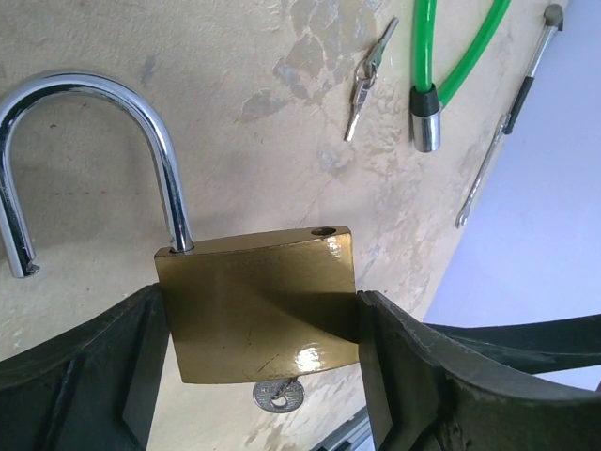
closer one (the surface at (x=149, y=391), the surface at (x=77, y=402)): The surface at (x=77, y=402).
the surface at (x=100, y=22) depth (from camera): 127 mm.
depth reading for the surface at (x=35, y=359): 77 mm.
